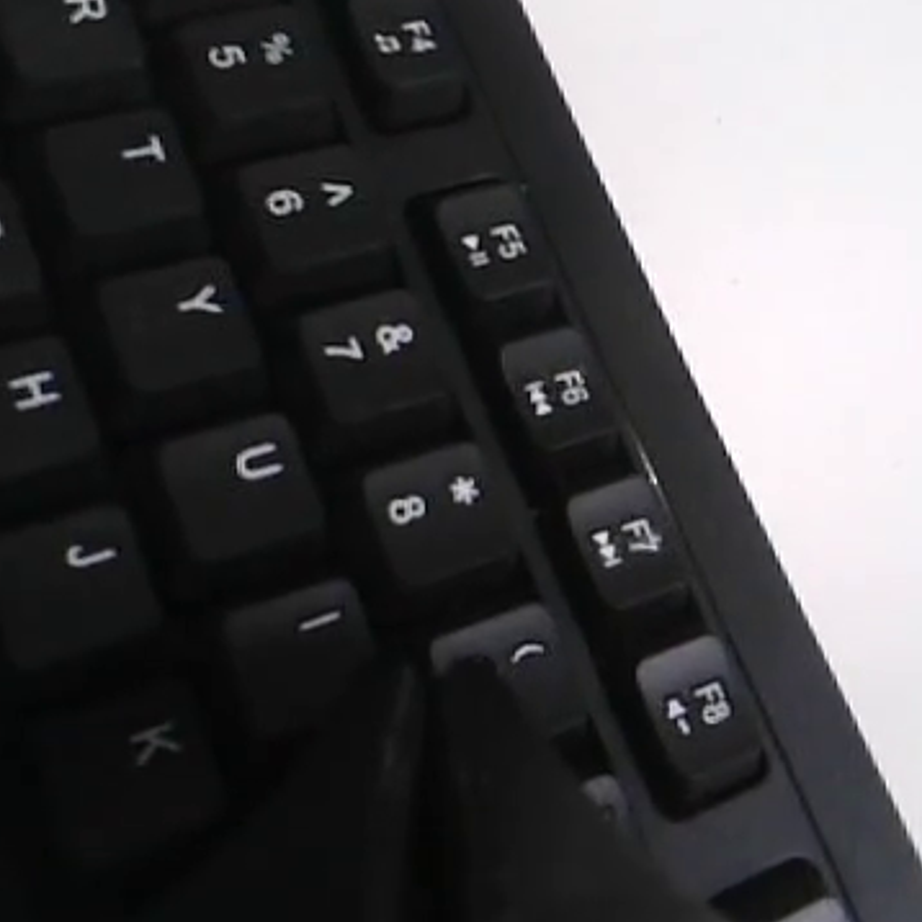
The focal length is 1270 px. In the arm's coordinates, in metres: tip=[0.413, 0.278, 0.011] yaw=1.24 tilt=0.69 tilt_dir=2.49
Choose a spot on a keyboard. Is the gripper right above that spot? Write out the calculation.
Keyboard: at (130, 330)
Where the gripper would land: (409, 824)
Error right in the picture ≈ -0.031 m
Error up in the picture ≈ 0.050 m
Picture right, in the arm's axes = (cos(yaw), sin(yaw)) = (cos(1.24), sin(1.24)) = (0.325, 0.946)
Picture up, in the arm's axes = (-sin(yaw), cos(yaw)) = (-0.946, 0.325)
Move = error right × picture right + error up × picture up = -0.031 × (0.325, 0.946) + 0.050 × (-0.946, 0.325) = (-0.057, -0.013) m
Goal = tip + move = (0.413, 0.278) + (-0.057, -0.013) = (0.356, 0.265) m
Length of the move = √((-0.057)² + (-0.013)²) = 0.058 m
Lined up (within 0.02 m)? 0.058 ≥ 0.02, so no
